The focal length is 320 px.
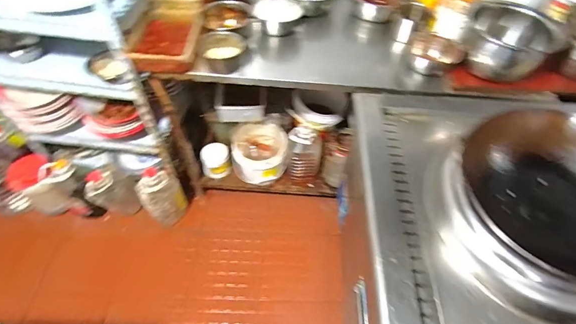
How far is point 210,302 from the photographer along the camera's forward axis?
1.46 metres

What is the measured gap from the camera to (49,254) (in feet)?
5.27

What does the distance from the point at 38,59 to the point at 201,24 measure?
61.3 centimetres

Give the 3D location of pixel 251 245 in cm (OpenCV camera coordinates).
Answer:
(-17.1, 40.2, 159.3)

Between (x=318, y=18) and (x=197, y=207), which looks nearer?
(x=318, y=18)

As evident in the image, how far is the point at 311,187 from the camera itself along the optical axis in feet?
5.27

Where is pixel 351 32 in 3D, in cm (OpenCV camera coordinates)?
(26.8, -54.7, 134.0)

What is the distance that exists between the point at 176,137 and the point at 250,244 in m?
0.63

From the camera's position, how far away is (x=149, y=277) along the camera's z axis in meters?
1.56

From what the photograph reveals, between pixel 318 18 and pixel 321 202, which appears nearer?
pixel 318 18

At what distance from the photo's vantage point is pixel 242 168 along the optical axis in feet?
5.09

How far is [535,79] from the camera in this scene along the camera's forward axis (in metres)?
1.11

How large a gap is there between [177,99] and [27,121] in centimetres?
55.7

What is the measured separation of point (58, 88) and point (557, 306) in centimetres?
151.6

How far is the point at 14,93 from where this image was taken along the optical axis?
1.23 metres

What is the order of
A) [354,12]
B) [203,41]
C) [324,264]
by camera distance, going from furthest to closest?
[324,264] > [354,12] > [203,41]

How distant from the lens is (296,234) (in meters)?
1.60

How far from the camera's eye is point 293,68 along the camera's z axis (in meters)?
1.42

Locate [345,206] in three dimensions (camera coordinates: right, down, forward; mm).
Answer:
(230, 175, 1273)

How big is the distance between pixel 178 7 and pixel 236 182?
2.634ft

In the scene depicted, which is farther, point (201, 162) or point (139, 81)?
point (201, 162)

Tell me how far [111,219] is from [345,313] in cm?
120.8

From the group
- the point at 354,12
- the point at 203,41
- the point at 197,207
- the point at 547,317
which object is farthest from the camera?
the point at 197,207
